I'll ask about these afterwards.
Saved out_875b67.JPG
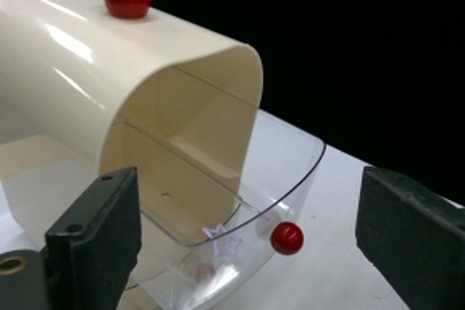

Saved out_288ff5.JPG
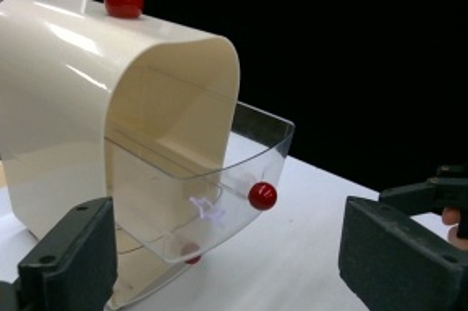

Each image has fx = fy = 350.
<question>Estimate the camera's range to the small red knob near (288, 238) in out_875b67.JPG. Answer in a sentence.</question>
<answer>Its depth is about 17.8 cm.</answer>
